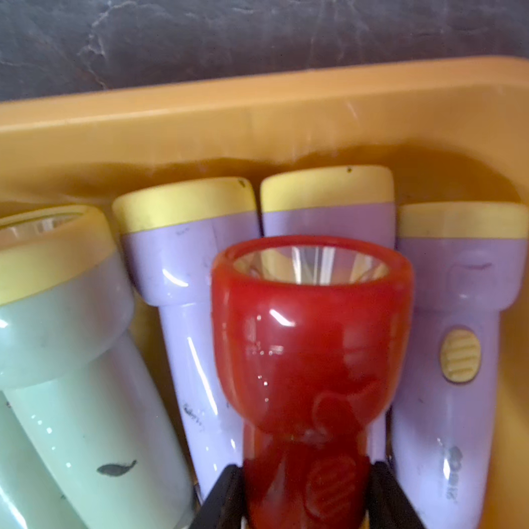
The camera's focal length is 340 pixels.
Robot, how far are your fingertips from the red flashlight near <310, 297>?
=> approx. 2.3 inches
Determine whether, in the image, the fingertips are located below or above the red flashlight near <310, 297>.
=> below
